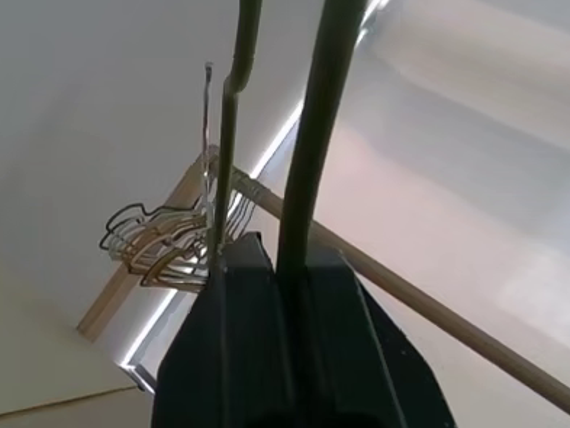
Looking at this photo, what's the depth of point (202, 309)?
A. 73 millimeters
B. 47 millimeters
A
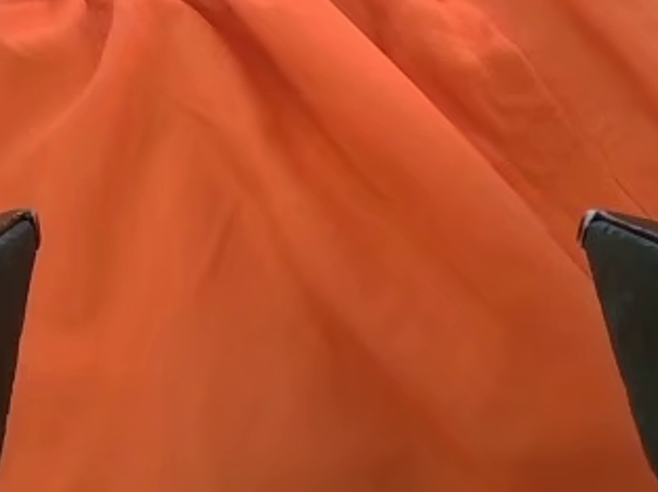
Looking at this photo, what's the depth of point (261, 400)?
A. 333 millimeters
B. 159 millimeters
B
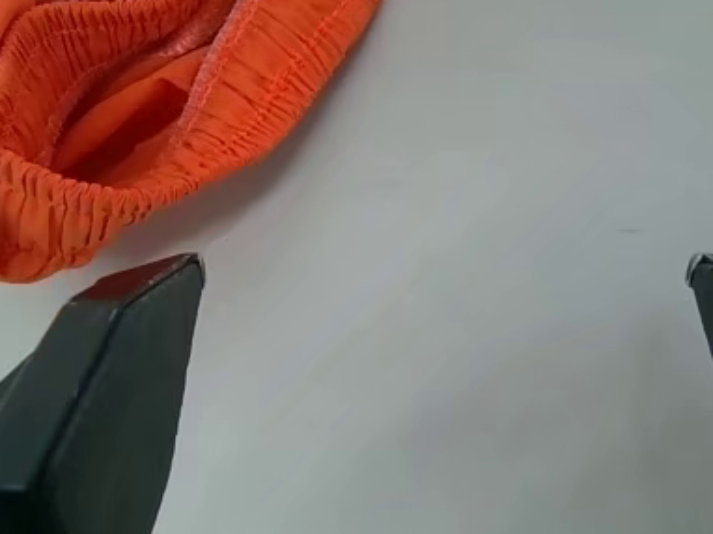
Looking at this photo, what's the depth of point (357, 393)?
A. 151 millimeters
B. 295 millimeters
A
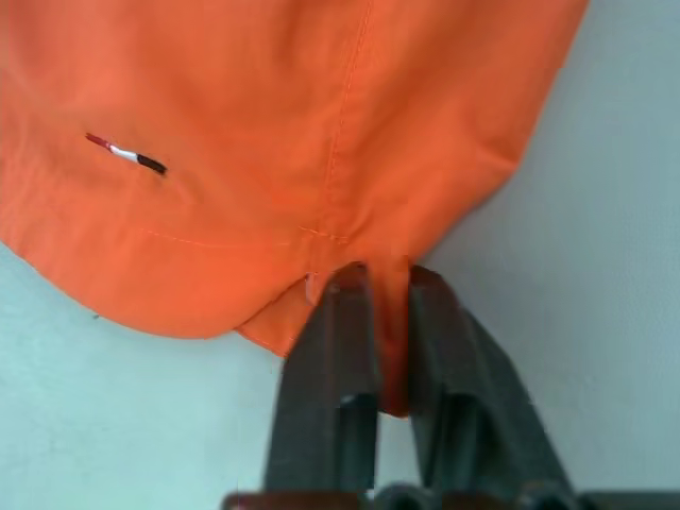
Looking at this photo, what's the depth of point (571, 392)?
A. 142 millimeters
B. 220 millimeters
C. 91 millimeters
C
